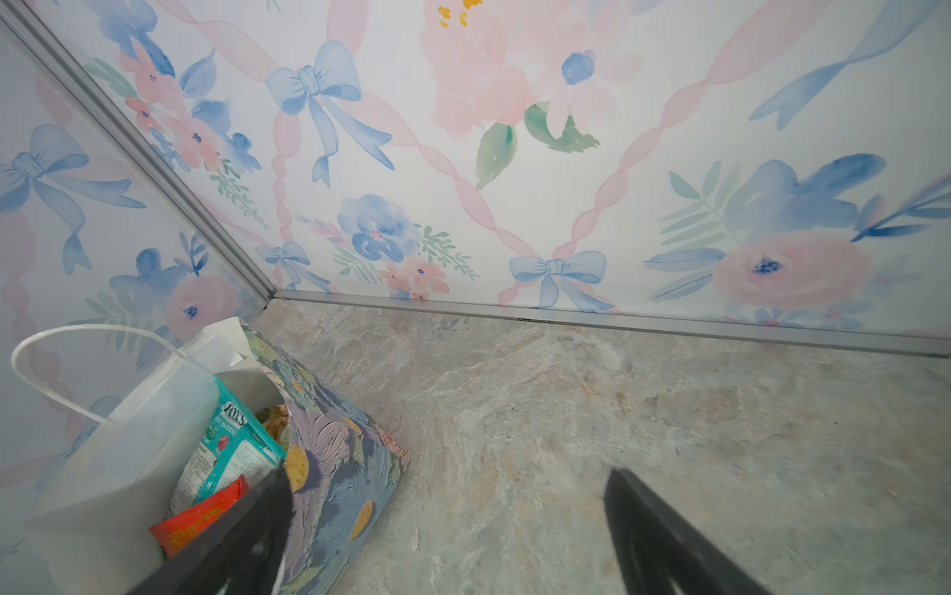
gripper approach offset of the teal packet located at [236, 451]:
15.0 centimeters
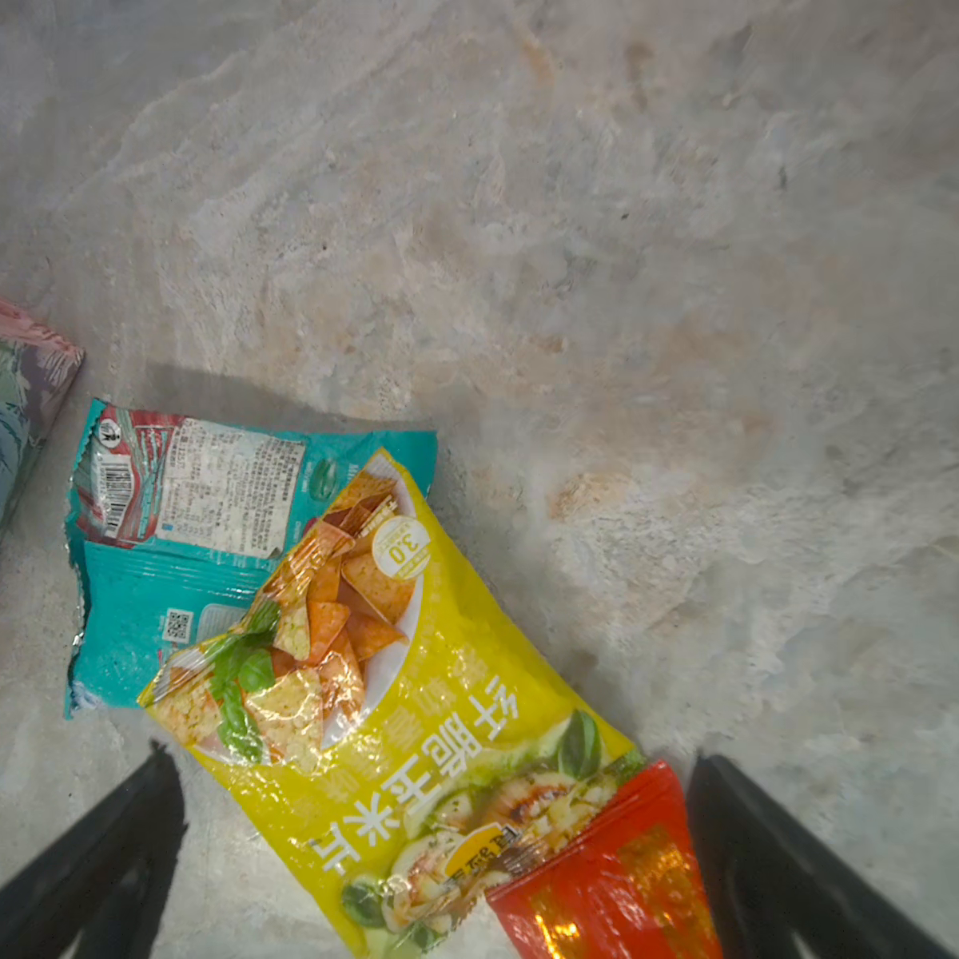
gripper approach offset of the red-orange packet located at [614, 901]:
4.7 centimeters
